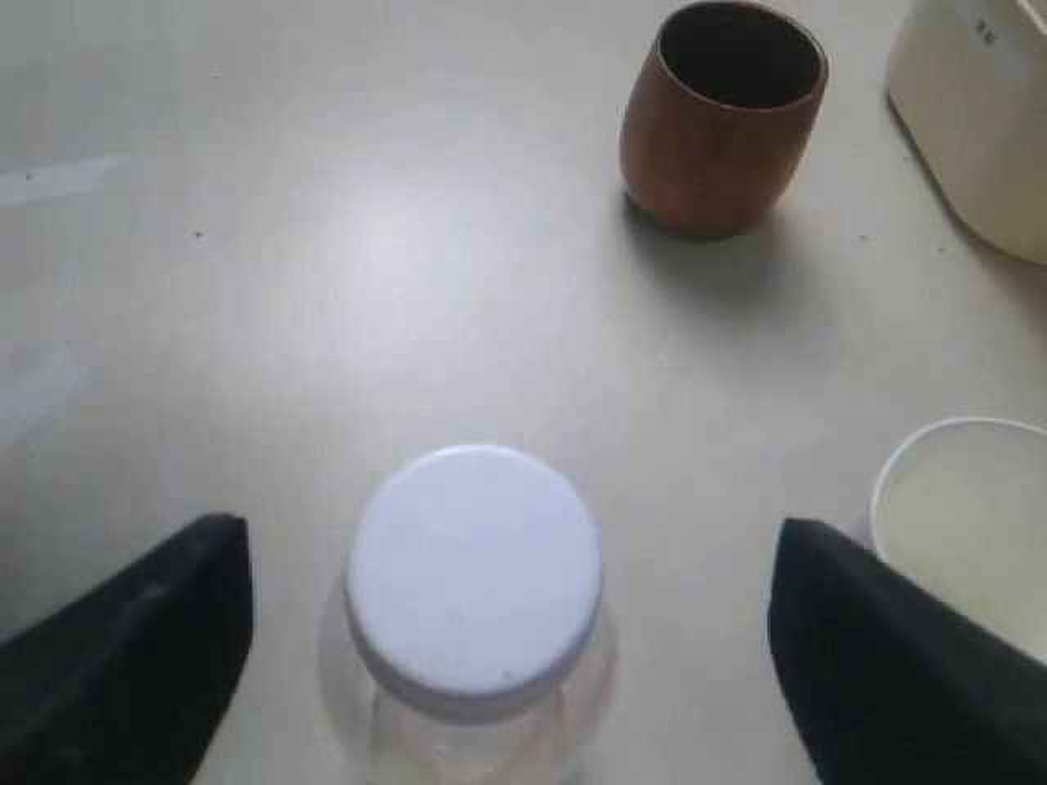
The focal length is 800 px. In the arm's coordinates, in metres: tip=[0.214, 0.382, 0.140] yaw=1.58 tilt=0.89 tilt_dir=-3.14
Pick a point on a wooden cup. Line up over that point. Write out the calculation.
Wooden cup: at (728, 90)
Spot straight below the gripper: (518, 572)
Gap right in the picture ≈ 0.091 m
Gap up in the picture ≈ 0.239 m
Picture right, in the arm's axes = (cos(yaw), sin(yaw)) = (cos(1.58), sin(1.58)) = (-0.009, 1.000)
Picture up, in the arm's axes = (-sin(yaw), cos(yaw)) = (-1.000, -0.009)
Move = gap right × picture right + gap up × picture up = 0.091 × (-0.009, 1.000) + 0.239 × (-1.000, -0.009) = (-0.240, 0.089) m
Goal = tip + move = (0.214, 0.382) + (-0.240, 0.089) = (-0.026, 0.471) m
Length of the move = √((-0.240)² + 0.089²) = 0.256 m
Lined up before moving (within 0.02 m)? 0.256 ≥ 0.02, so no
